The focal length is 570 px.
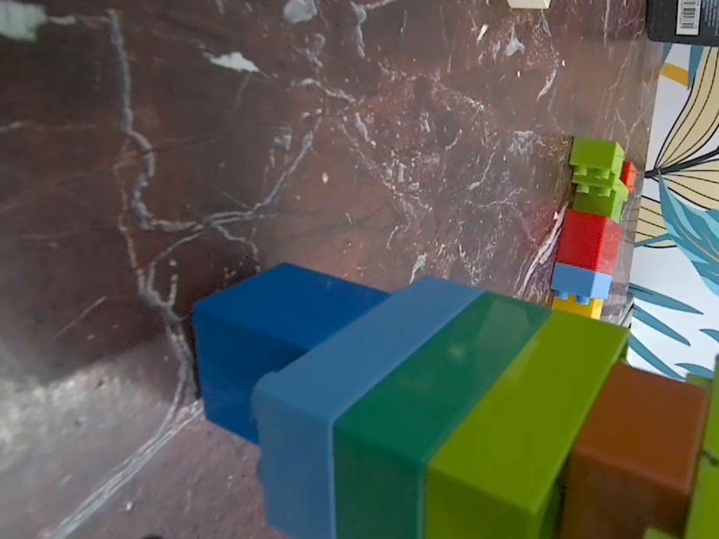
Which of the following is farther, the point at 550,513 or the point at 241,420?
the point at 241,420

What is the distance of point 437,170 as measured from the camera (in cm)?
24.4

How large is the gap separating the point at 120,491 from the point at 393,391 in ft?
0.26

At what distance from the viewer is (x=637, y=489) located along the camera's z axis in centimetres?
8.7

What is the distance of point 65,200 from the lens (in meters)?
0.12

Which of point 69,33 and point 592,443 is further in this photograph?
point 69,33

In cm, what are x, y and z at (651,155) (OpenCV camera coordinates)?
(38.4, -13.9, 69.7)

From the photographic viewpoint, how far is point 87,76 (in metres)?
0.12

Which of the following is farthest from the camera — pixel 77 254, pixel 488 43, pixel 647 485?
pixel 488 43

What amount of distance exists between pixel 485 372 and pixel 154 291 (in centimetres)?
8.1

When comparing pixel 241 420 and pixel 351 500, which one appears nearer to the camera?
pixel 351 500

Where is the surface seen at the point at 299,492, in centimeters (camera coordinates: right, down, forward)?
(-1.0, 3.9, 11.5)

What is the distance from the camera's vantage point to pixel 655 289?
0.74 metres

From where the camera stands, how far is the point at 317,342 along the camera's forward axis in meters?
0.13

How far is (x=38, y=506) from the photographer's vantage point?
0.14 m

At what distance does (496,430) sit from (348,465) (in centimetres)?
2.7

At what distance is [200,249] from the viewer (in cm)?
15.4

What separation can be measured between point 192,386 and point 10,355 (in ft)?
0.15

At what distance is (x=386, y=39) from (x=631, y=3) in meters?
0.37

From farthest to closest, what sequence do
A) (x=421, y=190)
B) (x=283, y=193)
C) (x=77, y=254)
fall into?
(x=421, y=190), (x=283, y=193), (x=77, y=254)

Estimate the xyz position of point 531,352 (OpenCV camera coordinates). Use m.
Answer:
(0.037, 0.016, 0.118)

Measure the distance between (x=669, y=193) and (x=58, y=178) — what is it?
0.74m

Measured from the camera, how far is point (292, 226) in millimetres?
179
